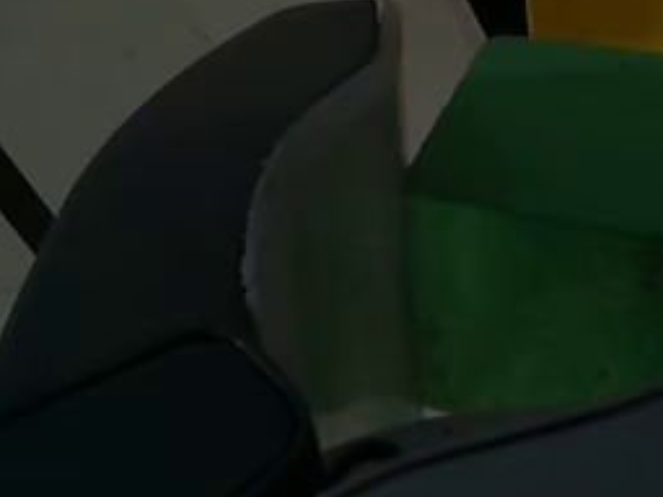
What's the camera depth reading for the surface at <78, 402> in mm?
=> 73 millimetres
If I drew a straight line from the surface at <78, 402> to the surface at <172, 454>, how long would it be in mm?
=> 9 millimetres
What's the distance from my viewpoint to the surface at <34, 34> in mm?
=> 306 millimetres
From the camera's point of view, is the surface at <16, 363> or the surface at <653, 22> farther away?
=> The surface at <653, 22>
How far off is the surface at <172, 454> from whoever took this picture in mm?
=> 69 millimetres
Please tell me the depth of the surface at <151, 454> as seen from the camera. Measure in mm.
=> 69 millimetres
